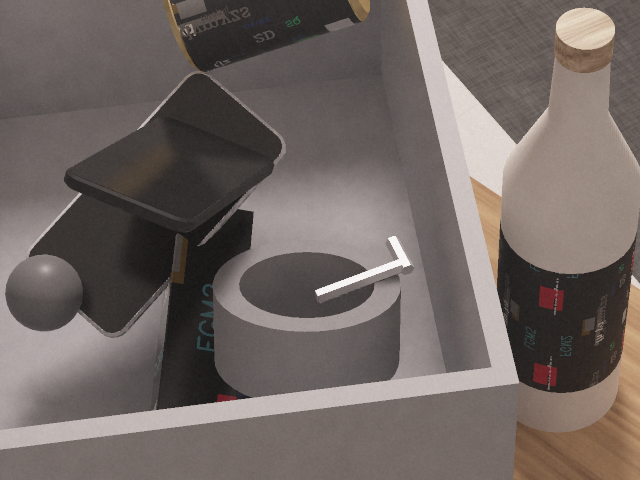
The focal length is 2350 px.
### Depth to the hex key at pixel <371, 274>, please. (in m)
I'd estimate 1.31 meters.

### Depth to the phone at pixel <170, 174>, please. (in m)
I'd estimate 1.31 meters.

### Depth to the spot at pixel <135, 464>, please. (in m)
I'd estimate 1.22 meters.

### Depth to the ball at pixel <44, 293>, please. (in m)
I'd estimate 1.35 meters.

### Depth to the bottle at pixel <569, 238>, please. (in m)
I'd estimate 1.26 meters.

